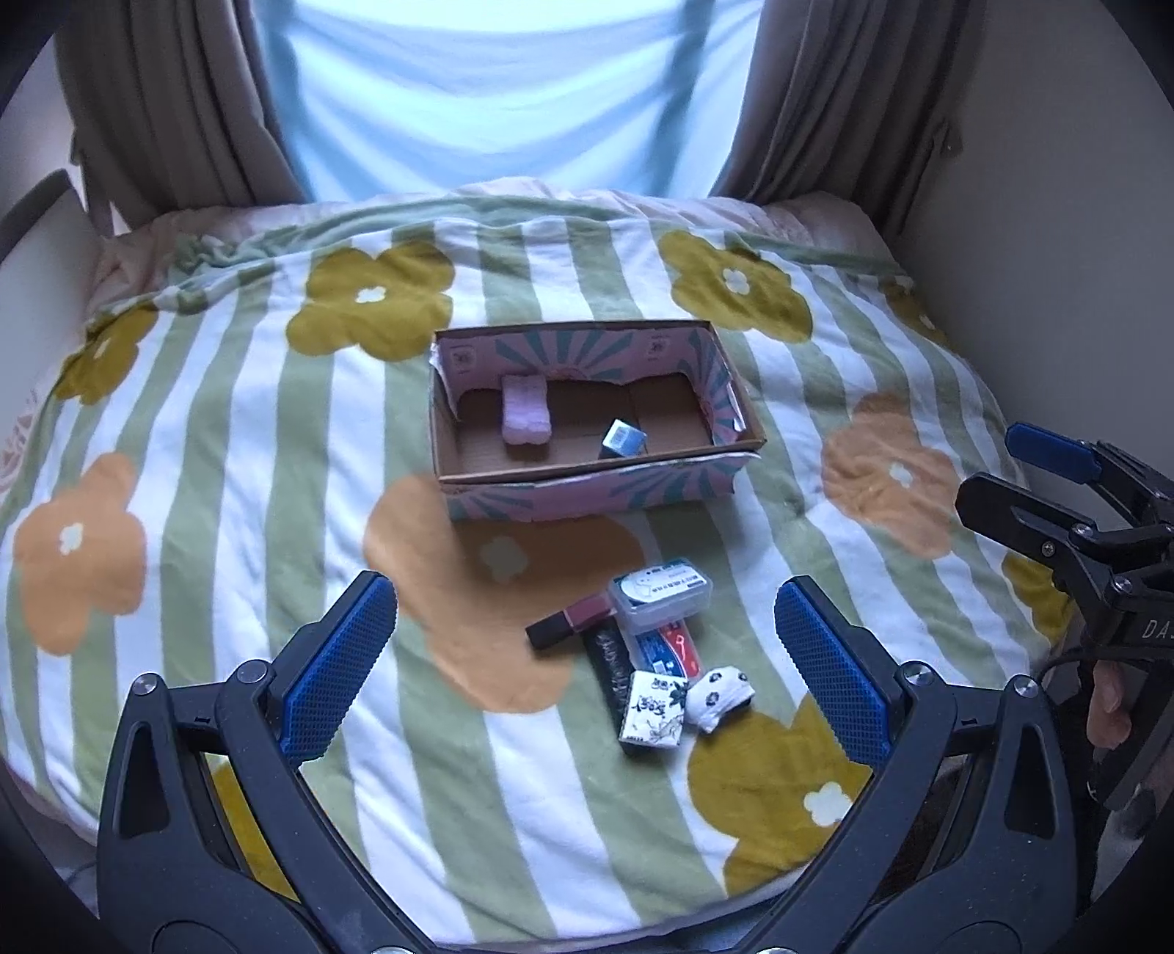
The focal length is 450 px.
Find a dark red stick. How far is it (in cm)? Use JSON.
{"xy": [569, 623], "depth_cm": 38.1}
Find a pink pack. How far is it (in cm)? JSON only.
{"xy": [525, 410], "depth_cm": 48.6}
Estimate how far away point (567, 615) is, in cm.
38.5
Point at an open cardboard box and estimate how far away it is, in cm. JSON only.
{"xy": [594, 481], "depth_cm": 42.0}
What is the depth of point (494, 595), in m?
0.41
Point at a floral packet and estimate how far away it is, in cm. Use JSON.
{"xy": [652, 710], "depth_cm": 32.1}
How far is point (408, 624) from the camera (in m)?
0.37
